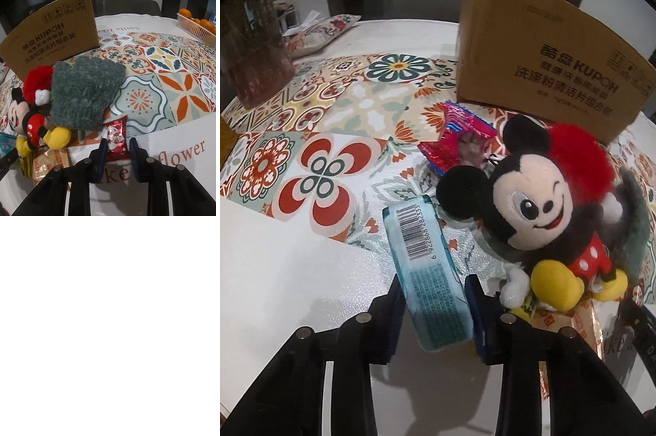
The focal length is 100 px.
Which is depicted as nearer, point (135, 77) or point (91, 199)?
point (91, 199)

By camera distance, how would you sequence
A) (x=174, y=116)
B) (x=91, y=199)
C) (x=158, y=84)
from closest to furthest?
(x=91, y=199) < (x=174, y=116) < (x=158, y=84)

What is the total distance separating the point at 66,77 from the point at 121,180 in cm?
14.4

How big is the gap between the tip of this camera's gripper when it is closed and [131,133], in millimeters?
20

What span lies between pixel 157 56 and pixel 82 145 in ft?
0.747

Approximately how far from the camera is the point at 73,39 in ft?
0.586

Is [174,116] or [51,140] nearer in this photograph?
[51,140]

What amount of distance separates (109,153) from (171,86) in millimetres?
147

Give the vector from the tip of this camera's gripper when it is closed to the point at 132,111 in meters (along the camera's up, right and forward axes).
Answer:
(0.039, 0.022, 0.016)

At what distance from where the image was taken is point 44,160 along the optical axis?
0.334 ft

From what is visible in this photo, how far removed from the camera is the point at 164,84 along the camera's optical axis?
0.506ft

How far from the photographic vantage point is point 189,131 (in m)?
0.116

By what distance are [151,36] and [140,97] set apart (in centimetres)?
23.4

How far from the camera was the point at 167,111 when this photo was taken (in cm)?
13.4

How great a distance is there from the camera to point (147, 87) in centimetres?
15.6

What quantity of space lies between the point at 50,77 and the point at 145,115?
155 millimetres

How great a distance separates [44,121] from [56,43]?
169mm

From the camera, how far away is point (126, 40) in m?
0.227

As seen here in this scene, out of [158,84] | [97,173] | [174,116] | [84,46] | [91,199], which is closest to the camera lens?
[97,173]

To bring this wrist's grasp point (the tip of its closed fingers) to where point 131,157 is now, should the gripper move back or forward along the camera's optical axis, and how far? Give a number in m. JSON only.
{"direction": "back", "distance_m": 0.026}

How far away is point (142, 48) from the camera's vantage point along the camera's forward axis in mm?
206

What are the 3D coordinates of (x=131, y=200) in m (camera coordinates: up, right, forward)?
(-0.120, 0.027, 0.091)

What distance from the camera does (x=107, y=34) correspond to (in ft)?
0.839

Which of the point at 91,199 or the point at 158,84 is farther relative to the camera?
the point at 158,84

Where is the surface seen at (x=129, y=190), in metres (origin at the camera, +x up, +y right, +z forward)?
(-0.106, 0.024, 0.097)

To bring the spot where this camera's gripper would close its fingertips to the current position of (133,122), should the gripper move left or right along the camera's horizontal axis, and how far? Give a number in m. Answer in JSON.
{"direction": "right", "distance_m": 0.021}

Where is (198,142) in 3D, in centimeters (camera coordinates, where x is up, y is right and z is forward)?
(-5.2, 13.8, 10.5)
